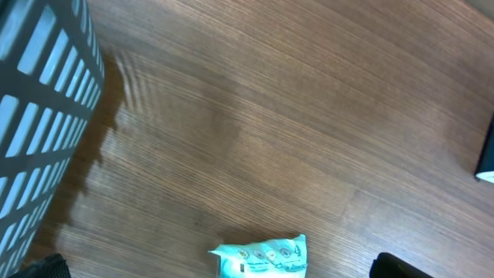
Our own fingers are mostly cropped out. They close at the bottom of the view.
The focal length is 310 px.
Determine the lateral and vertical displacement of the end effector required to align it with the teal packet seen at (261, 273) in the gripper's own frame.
41 mm right and 168 mm down.
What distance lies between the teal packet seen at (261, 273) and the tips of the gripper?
Approx. 235 mm.
